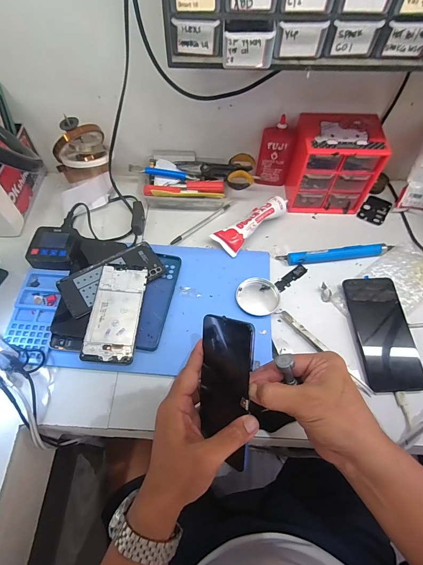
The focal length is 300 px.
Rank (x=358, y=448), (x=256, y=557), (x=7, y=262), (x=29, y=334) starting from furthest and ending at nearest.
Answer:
(x=7, y=262) > (x=29, y=334) > (x=256, y=557) > (x=358, y=448)

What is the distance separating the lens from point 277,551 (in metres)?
0.340

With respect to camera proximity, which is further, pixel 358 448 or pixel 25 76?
pixel 25 76

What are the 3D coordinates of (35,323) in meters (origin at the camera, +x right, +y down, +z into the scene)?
(-0.258, 0.063, 0.422)

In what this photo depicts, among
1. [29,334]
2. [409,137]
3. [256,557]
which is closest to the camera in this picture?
[256,557]

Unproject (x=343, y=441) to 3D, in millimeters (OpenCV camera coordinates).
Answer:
(112, 138, 247)

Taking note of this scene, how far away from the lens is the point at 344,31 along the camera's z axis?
1.137 feet

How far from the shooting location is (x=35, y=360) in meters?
0.391

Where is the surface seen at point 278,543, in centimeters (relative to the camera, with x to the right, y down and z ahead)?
(8.7, 34.6, 36.2)

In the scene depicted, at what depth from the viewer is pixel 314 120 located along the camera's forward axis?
515 mm

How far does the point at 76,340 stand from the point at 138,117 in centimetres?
39.0

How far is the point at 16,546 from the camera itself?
1.125ft

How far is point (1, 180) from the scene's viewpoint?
48.3 centimetres

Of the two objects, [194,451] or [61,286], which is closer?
[194,451]

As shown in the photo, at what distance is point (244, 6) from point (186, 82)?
182mm

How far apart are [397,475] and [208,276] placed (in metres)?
0.334

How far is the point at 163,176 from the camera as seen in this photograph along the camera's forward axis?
574mm

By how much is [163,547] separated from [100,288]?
326mm

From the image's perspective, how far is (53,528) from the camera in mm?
849

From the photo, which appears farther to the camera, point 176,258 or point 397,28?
point 176,258

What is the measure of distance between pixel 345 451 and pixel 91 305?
0.361 meters

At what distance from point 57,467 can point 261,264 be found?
97.9 cm

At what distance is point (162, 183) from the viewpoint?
573 millimetres
